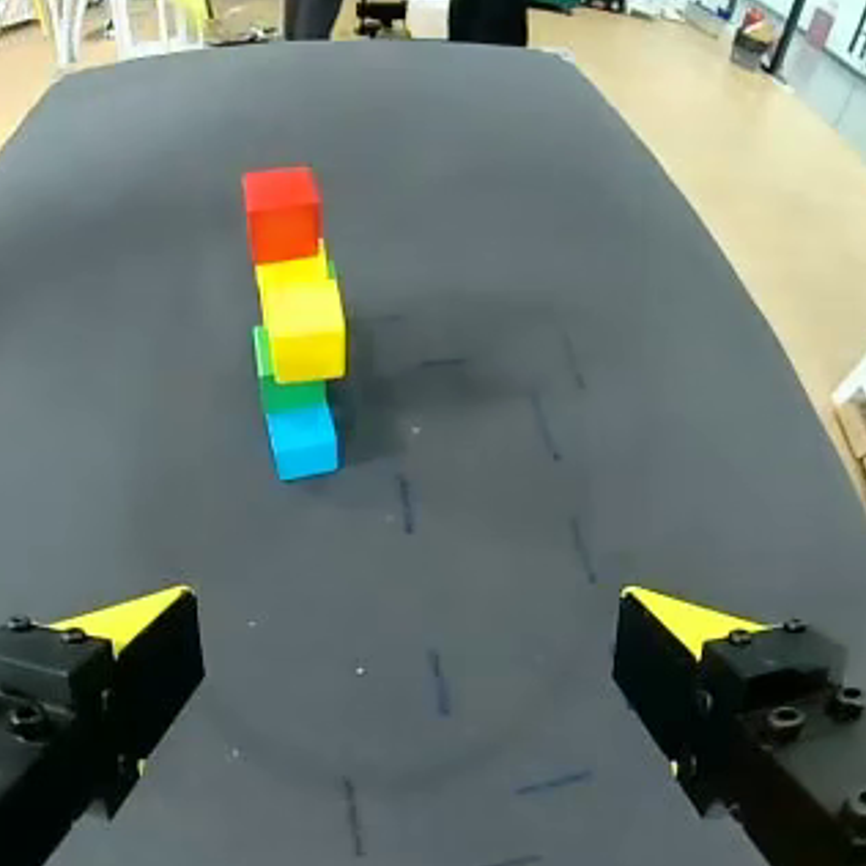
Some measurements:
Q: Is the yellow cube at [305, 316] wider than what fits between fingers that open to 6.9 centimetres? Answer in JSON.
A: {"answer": false}
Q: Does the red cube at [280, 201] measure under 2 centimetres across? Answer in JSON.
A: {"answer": false}
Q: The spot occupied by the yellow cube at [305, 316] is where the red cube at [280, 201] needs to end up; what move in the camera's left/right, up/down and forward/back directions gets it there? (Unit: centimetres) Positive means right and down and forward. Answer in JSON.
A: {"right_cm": 1.2, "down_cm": 4.9, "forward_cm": 0.1}
